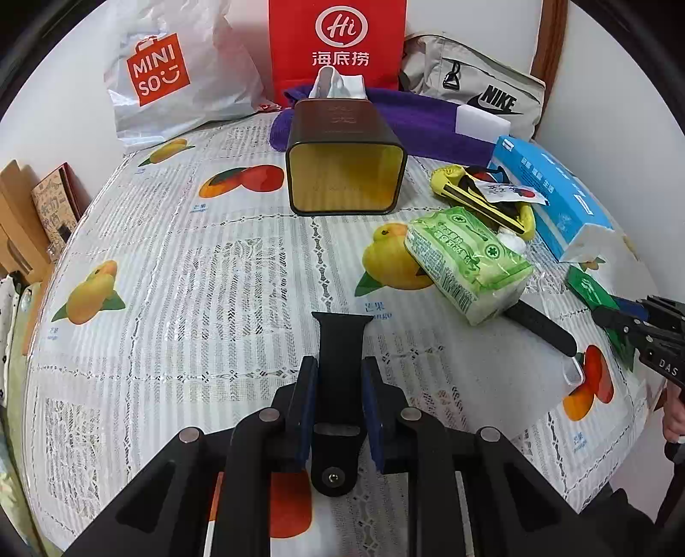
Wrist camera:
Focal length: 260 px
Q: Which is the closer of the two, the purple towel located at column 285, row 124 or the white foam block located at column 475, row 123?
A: The purple towel.
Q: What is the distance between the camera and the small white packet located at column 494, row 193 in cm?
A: 19.4 cm.
